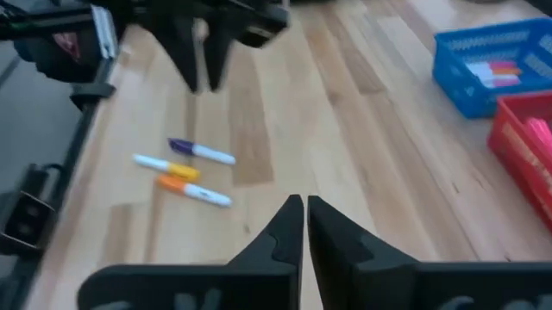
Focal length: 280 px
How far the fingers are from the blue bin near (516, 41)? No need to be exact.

around 44 cm

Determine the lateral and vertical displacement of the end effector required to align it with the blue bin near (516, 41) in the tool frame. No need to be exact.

right: 31 cm and up: 7 cm

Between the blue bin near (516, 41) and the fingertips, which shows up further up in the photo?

the blue bin near (516, 41)

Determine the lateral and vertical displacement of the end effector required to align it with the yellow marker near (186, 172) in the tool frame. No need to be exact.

left: 11 cm and down: 7 cm

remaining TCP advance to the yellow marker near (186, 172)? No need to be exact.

around 18 cm

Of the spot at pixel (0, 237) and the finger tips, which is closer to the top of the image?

the finger tips

